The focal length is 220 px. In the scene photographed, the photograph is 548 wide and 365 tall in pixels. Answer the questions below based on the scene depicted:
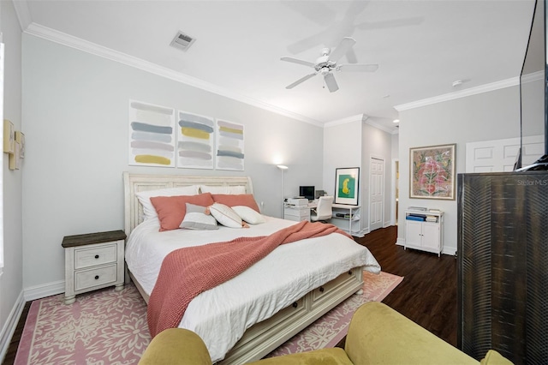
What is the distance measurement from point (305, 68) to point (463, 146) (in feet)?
10.2

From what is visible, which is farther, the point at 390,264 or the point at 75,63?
the point at 390,264

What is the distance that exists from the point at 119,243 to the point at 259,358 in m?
1.96

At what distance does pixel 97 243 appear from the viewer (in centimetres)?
230

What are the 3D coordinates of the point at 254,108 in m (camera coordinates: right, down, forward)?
(-0.38, -1.44, 4.27)

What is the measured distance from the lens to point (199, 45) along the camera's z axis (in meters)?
2.60

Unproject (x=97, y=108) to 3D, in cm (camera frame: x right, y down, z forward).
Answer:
(-212, -89, 263)

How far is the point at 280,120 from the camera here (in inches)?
187

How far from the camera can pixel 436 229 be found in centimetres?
383

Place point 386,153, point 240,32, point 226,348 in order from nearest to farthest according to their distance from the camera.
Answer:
1. point 226,348
2. point 240,32
3. point 386,153

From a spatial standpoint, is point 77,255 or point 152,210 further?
point 152,210

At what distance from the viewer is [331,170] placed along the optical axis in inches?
226

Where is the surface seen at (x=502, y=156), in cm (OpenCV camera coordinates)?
(357, -41, 343)

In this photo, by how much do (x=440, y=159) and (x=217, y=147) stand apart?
4.00 metres

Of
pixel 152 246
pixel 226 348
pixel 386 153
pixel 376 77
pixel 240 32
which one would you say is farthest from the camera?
pixel 386 153

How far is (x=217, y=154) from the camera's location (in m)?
3.70

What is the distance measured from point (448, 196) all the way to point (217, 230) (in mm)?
4031

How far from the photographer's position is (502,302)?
0.86 m

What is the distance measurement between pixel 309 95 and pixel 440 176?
2.81 meters

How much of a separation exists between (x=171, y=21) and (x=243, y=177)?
7.83 ft

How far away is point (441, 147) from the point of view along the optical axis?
3.99 meters

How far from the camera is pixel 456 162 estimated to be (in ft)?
12.7
